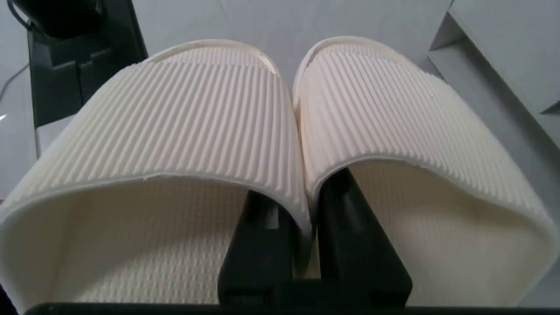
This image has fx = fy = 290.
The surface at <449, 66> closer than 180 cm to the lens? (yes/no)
Yes
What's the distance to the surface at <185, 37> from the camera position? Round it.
Roughly 91 cm.
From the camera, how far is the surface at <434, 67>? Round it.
Roughly 72 cm.
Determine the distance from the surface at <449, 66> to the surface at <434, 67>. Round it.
Straight line: 4 cm.
